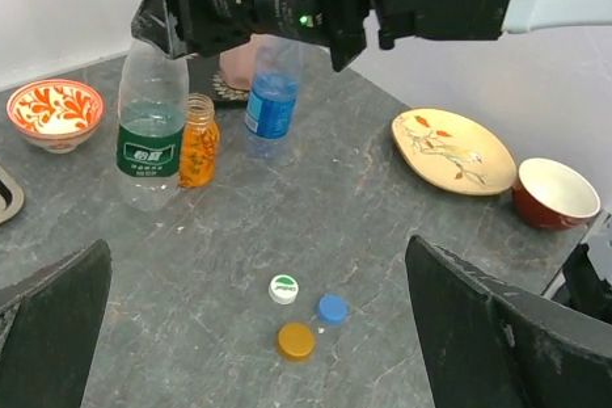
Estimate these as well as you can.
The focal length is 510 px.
(1) Estimate the red-and-white bowl at 554,198's real width, not how big it looks in the image. (in centimetres) Digits only.
Solution: 11.7
(2) How far away from the viewer does the patterned bowl at 57,113 sit? (in centimetres) Digits only.
Solution: 68.8
(3) Which is at less depth: the orange bottle at 199,147 or the red-and-white bowl at 554,198?
Solution: orange bottle
